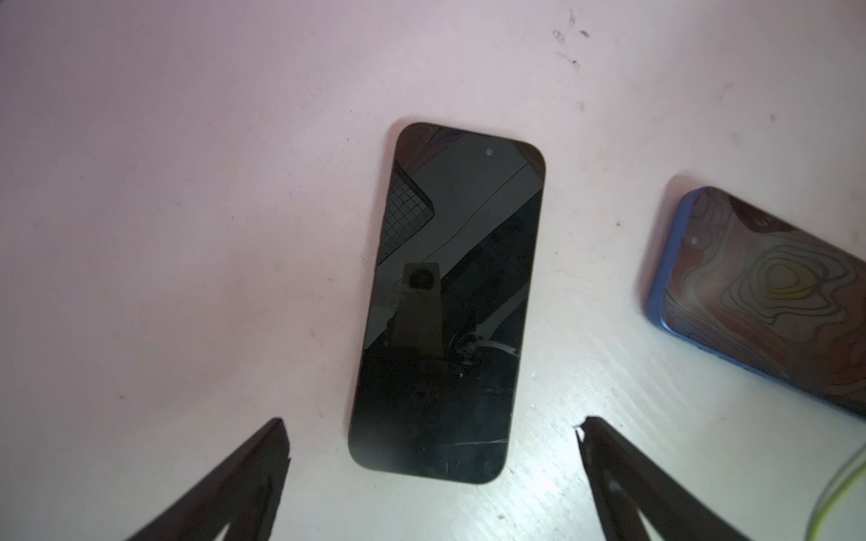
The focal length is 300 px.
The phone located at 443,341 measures 7.2 centimeters across.
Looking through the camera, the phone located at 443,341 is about 13.9 centimeters away.
